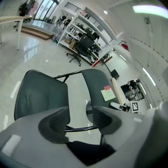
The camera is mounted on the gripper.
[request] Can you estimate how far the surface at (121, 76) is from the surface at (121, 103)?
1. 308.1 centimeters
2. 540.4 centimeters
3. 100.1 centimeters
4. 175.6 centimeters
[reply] 2
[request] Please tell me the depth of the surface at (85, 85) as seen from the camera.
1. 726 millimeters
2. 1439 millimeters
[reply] 2
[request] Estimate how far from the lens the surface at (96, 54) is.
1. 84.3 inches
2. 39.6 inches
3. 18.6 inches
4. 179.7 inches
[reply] 1
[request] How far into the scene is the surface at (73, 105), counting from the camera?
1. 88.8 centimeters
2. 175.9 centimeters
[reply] 1
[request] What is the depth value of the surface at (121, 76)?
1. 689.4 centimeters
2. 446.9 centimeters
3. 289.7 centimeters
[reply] 2
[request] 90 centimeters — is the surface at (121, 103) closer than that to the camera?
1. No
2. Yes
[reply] 2
